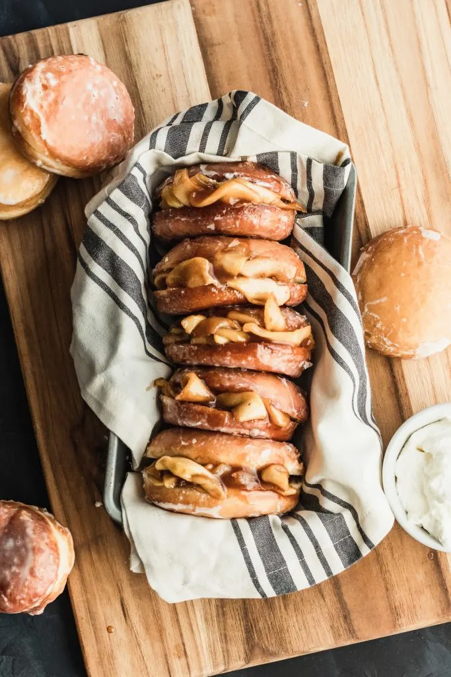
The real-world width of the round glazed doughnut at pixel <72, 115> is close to 80 millimeters.
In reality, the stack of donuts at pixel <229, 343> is 85 millimeters wide.
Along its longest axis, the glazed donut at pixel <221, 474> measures 89 millimeters.
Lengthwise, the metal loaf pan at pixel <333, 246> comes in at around 255 millimeters.
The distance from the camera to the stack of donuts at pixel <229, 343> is 544 millimeters.
